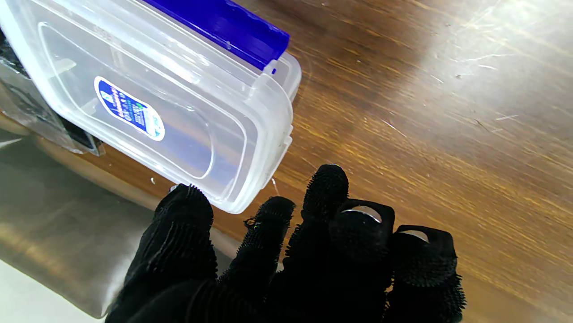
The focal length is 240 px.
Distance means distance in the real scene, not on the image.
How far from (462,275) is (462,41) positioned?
0.256 metres

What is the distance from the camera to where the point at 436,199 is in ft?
0.680

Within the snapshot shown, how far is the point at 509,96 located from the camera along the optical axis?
0.134m

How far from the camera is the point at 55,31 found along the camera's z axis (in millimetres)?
152

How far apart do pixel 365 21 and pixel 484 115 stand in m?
0.091

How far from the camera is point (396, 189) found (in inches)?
8.59

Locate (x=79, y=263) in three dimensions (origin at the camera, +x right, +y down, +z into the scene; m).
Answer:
(-0.335, 0.153, 0.404)

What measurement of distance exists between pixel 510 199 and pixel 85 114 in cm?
33.9

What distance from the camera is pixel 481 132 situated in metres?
0.154

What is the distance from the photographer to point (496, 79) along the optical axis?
0.131 m

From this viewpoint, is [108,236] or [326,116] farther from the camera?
[108,236]

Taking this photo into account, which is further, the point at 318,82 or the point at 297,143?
the point at 297,143

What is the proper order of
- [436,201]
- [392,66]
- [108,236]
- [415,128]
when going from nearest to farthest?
[392,66]
[415,128]
[436,201]
[108,236]

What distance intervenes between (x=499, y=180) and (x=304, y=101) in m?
0.151

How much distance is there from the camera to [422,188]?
0.206m

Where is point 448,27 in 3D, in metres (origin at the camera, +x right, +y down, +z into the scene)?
(0.086, -0.074, 0.123)

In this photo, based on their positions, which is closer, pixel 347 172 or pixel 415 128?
pixel 415 128

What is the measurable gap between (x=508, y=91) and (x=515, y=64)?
1.5 cm

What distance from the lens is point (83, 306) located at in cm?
37.3

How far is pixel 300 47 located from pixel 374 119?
7.2 cm

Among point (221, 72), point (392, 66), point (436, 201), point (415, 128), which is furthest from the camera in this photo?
point (436, 201)

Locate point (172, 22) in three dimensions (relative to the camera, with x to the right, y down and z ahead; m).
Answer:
(-0.053, -0.073, 0.119)

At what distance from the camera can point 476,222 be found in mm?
208
